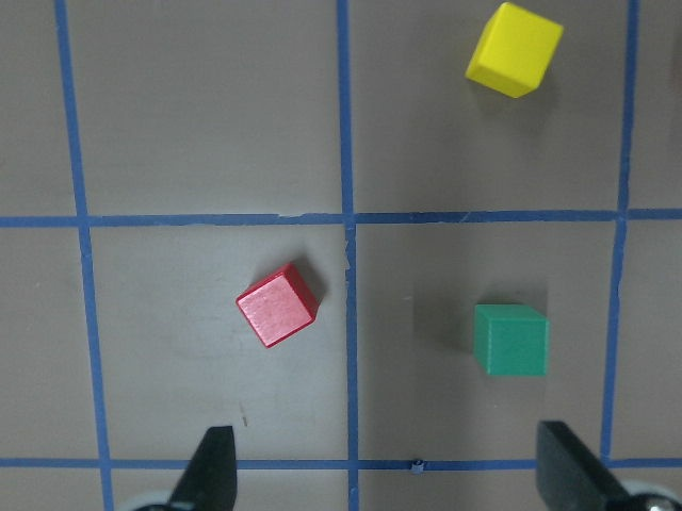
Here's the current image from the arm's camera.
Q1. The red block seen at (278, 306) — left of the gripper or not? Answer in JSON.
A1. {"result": true}

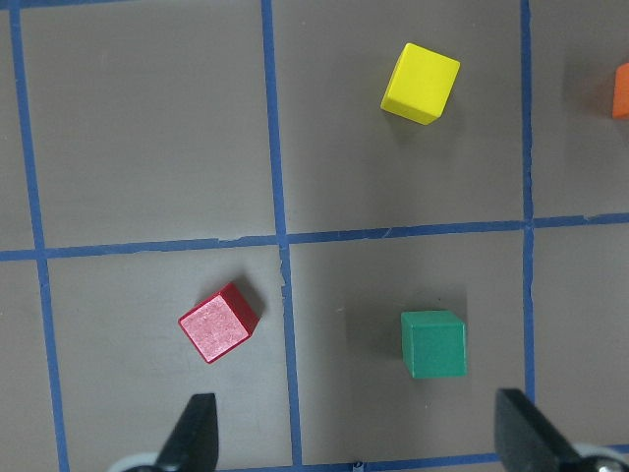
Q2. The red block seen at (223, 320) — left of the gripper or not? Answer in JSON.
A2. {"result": true}

